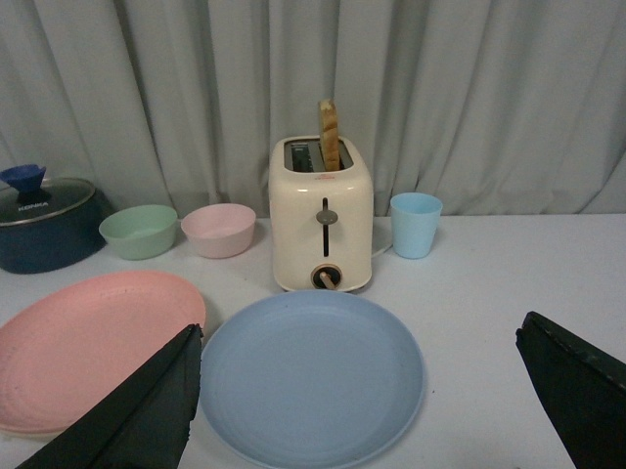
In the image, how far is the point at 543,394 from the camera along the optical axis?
0.09 meters

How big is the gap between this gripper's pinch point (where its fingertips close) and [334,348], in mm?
353

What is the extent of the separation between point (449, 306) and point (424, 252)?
11.4 cm

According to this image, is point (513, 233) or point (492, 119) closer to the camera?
point (492, 119)

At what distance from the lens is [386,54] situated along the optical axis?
551mm

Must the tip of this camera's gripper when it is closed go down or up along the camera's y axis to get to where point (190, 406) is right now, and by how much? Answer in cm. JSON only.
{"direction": "down", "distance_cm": 1.9}

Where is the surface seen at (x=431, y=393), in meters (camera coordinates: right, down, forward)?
(0.120, 0.157, 0.394)

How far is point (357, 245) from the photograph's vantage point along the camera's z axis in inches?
19.25

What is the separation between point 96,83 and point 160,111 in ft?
0.31

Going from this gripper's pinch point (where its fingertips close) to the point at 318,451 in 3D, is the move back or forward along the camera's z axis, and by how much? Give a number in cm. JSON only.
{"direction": "forward", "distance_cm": 23.5}

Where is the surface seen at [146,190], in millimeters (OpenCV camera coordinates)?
(-296, -87, 687)

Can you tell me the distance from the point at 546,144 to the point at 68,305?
0.76m

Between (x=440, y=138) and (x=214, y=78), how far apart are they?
1.199 feet

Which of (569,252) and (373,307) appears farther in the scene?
(569,252)

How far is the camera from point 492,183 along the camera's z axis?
2.234 feet

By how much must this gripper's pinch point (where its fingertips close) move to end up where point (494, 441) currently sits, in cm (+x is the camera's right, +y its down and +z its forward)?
(15.5, 16.0, 24.8)

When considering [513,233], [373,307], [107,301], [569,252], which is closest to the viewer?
[373,307]

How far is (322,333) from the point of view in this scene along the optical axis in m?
0.46

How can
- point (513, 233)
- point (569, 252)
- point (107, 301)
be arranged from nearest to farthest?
point (107, 301)
point (569, 252)
point (513, 233)

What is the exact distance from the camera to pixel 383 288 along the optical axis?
54.5 cm

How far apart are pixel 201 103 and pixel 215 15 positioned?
125 mm

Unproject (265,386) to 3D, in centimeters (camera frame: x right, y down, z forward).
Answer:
(-4.9, 15.0, 39.6)

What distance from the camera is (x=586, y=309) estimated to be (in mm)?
502

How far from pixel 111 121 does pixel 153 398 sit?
2.111 feet

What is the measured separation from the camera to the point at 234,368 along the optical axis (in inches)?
16.19

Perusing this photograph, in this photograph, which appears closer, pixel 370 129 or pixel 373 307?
pixel 373 307

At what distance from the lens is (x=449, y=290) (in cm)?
53.9
